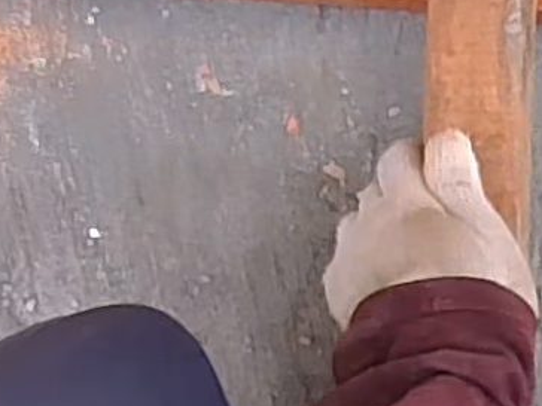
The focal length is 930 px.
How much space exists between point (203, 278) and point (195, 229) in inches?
1.21

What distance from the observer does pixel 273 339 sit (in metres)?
0.580

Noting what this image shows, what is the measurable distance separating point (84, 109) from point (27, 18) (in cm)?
7.2

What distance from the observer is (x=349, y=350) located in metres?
0.472

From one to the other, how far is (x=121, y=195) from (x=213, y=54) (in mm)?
107

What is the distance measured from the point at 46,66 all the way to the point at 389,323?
0.284 m

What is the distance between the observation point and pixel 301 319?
580 mm

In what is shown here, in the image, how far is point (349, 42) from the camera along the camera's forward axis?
1.907ft

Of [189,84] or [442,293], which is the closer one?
[442,293]

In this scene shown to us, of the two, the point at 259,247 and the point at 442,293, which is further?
the point at 259,247

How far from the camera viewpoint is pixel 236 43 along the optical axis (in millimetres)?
585

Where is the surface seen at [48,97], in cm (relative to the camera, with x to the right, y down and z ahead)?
(-14.4, -6.9, 59.2)

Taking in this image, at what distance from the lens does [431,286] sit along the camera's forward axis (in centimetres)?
46.3

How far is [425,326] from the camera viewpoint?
44.6 cm

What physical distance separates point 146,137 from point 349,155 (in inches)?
5.05

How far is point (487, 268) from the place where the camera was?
456mm

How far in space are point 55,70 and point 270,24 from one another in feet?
0.468

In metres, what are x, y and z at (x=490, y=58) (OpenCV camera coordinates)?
(0.119, -0.079, 0.501)

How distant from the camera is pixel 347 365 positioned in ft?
1.548

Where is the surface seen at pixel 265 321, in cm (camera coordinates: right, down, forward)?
(-0.4, 7.2, 58.0)

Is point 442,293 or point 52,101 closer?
point 442,293
